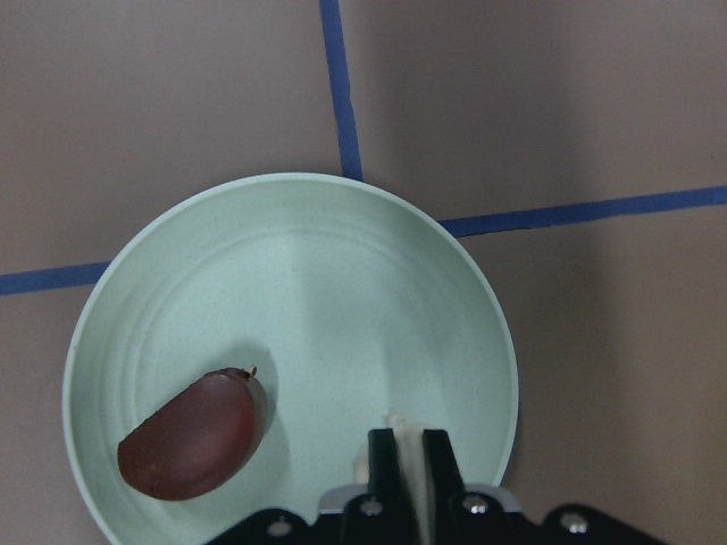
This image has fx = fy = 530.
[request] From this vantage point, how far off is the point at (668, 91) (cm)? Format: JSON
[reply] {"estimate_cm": 28.1}
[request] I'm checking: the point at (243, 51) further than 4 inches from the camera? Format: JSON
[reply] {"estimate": true}
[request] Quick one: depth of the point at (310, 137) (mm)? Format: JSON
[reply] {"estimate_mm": 259}
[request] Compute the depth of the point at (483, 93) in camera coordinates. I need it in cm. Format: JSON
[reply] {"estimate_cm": 26.9}
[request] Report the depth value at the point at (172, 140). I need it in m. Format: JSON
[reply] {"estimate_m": 0.252}
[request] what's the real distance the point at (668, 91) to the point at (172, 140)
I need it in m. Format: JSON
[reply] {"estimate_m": 0.259}
